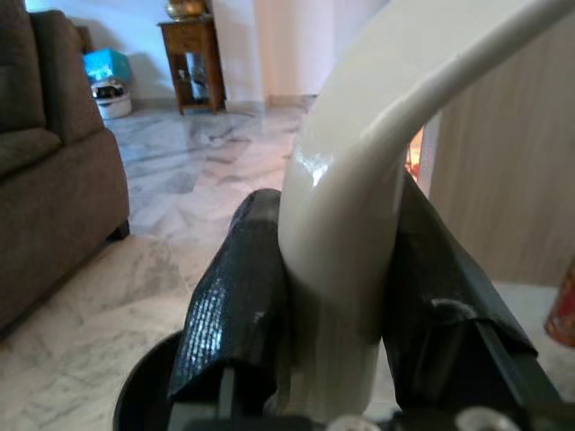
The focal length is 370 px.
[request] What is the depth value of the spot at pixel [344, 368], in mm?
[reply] Somewhere near 75 mm.
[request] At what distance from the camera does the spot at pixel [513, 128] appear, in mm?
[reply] Close to 867 mm.
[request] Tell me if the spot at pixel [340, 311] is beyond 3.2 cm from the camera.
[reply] yes
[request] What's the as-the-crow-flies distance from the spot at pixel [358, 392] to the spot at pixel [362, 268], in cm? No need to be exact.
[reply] Around 4 cm, point to point.
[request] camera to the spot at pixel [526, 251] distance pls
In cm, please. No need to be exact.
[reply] Estimated at 101 cm.
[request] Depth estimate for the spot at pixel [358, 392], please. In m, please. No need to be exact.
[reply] About 0.08 m.
